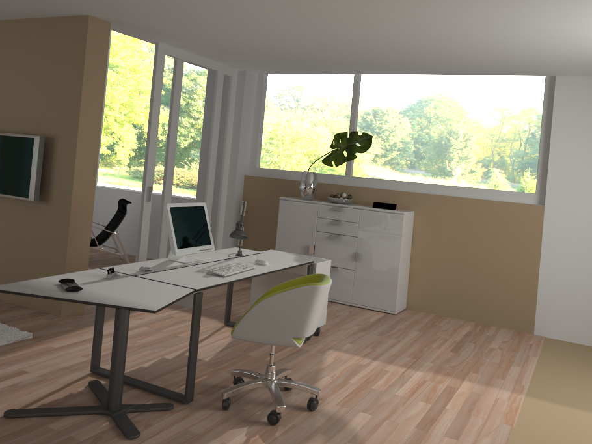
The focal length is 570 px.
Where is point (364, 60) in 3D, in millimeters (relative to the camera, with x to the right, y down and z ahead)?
(705, -1659, 5740)

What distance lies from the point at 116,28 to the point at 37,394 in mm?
3340

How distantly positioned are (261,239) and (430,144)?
8.02 feet

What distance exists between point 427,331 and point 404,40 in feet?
9.11

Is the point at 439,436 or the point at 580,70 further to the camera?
the point at 580,70

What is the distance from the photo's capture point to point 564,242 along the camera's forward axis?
5.70m

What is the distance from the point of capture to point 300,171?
715 cm

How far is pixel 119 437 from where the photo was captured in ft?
10.2

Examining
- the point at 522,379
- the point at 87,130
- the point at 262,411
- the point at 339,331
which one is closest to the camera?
the point at 262,411

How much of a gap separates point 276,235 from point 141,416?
4.03 meters

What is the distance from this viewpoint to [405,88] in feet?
21.2

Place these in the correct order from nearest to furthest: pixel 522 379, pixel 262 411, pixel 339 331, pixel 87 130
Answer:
pixel 262 411 → pixel 522 379 → pixel 87 130 → pixel 339 331

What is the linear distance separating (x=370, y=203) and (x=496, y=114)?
5.58 ft

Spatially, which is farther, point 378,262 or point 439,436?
point 378,262

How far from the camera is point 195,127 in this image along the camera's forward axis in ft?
21.5

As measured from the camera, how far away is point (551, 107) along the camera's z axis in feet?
18.9

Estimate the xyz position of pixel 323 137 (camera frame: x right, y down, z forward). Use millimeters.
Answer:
(341, -1047, 6992)

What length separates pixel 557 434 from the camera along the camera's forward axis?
3603 mm

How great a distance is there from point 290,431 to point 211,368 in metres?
1.03

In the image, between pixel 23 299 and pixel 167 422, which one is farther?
pixel 23 299

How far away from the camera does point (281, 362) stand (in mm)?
4432

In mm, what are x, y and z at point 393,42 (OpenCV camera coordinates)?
(853, -1557, 4841)

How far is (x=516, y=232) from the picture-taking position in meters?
5.91
